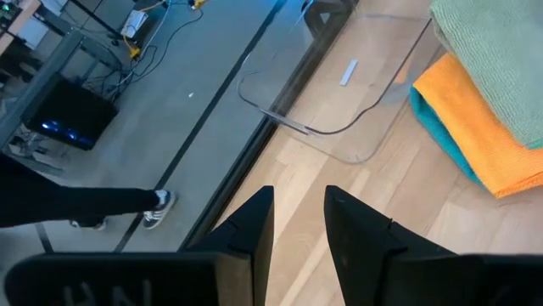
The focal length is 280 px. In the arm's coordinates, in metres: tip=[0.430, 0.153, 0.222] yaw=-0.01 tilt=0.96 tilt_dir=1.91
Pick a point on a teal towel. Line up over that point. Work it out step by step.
Teal towel: pixel (425, 114)
Where the gripper would land: (380, 273)
Error right in the picture ≈ 0.083 m
Error up in the picture ≈ 0.162 m
Picture right, in the arm's axes = (cos(yaw), sin(yaw)) = (cos(-0.01), sin(-0.01)) = (1.000, -0.010)
Picture up, in the arm's axes = (-sin(yaw), cos(yaw)) = (0.010, 1.000)
Move = error right * picture right + error up * picture up = 0.083 * (1.000, -0.010) + 0.162 * (0.010, 1.000) = (0.085, 0.161) m
Target = tip + move = (0.430, 0.153) + (0.085, 0.161) = (0.515, 0.314) m
Length of the move = sqrt(0.085^2 + 0.161^2) = 0.182 m
Lined up before the move (within 0.02 m)? 0.182 >= 0.02, so no
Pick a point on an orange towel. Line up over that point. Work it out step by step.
Orange towel: pixel (506, 165)
Where the gripper would land: (380, 273)
Error right in the picture ≈ 0.127 m
Error up in the picture ≈ 0.076 m
Picture right, in the arm's axes = (cos(yaw), sin(yaw)) = (cos(-0.01), sin(-0.01)) = (1.000, -0.010)
Picture up, in the arm's axes = (-sin(yaw), cos(yaw)) = (0.010, 1.000)
Move = error right * picture right + error up * picture up = 0.127 * (1.000, -0.010) + 0.076 * (0.010, 1.000) = (0.128, 0.075) m
Target = tip + move = (0.430, 0.153) + (0.128, 0.075) = (0.558, 0.228) m
Length of the move = sqrt(0.128^2 + 0.075^2) = 0.148 m
Lined up before the move (within 0.02 m)? 0.148 >= 0.02, so no
